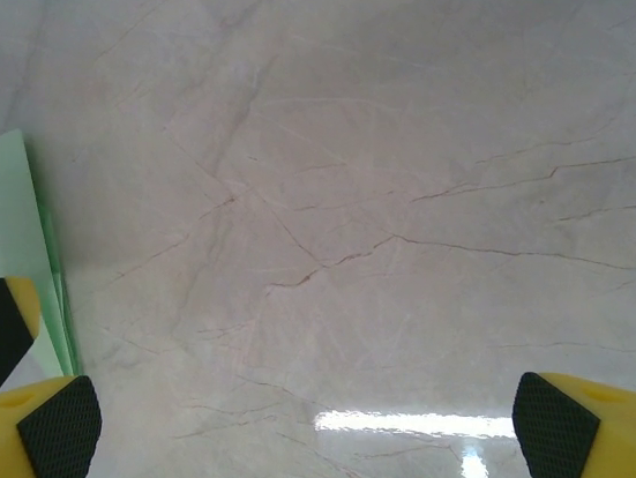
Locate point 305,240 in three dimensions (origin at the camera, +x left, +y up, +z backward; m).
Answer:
(0.006, -0.001, -0.203)

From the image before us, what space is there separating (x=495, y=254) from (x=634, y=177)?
0.158 feet

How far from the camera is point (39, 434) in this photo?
2.91 inches

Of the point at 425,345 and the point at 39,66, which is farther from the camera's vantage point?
the point at 39,66

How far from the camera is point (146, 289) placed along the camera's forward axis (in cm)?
25.7

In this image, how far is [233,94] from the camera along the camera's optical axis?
8.36 inches

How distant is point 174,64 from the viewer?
22.7 cm

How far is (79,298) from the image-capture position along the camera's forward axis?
0.289 meters

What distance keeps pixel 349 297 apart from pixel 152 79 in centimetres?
15.5

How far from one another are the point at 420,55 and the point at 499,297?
94mm

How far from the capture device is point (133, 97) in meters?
0.244

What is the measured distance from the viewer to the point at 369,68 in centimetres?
18.0

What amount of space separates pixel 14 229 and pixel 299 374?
0.246 meters

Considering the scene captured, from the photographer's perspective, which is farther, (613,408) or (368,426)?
(368,426)

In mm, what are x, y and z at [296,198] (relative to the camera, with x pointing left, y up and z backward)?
(10, 18, -203)

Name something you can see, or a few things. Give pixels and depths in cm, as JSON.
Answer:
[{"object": "paper plane", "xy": [6, 208], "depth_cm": 32.0}]

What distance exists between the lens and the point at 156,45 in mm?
232

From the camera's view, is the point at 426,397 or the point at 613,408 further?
the point at 426,397
